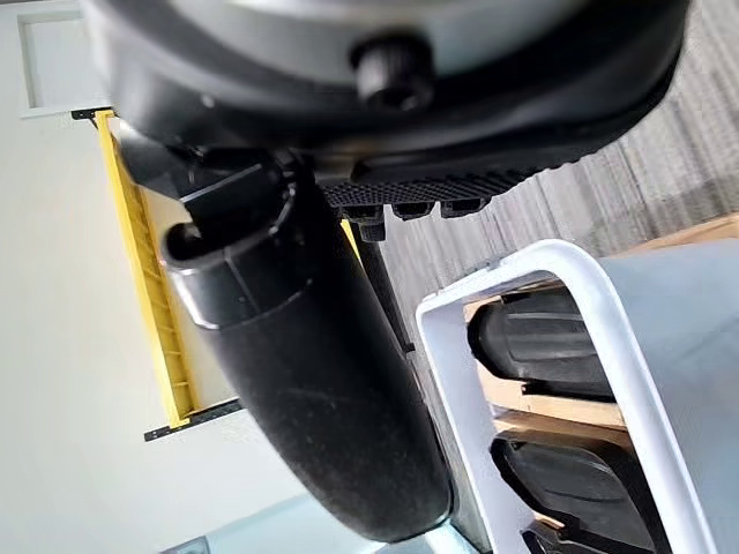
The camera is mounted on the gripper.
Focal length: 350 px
Ranking the spot at column 341, row 429 and the spot at column 512, row 239 by depth, the farther comes out as the spot at column 512, row 239.
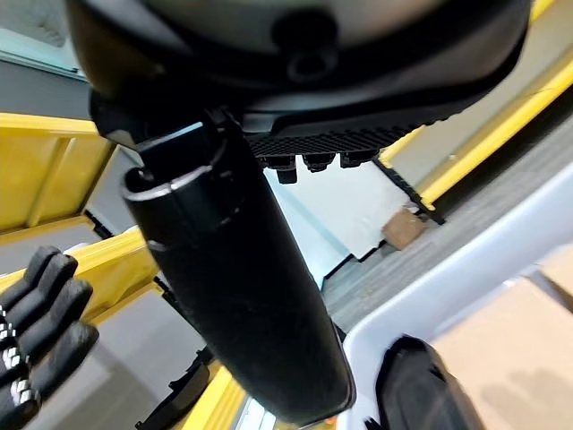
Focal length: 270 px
Ranking the spot at column 467, row 325 and the spot at column 510, row 346 by depth, the farther comes out as the spot at column 467, row 325.
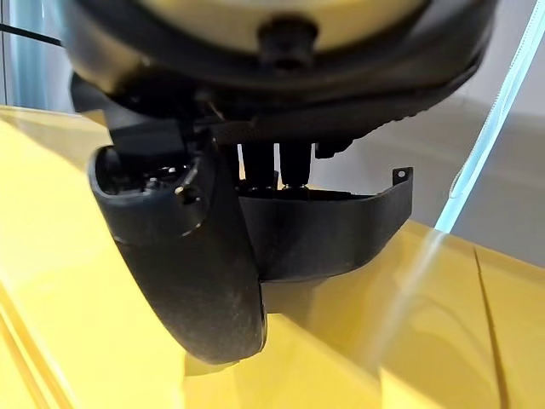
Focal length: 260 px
Ranking the spot at column 247, row 205 and the spot at column 164, row 283 by depth, the farther comes out as the spot at column 247, row 205.
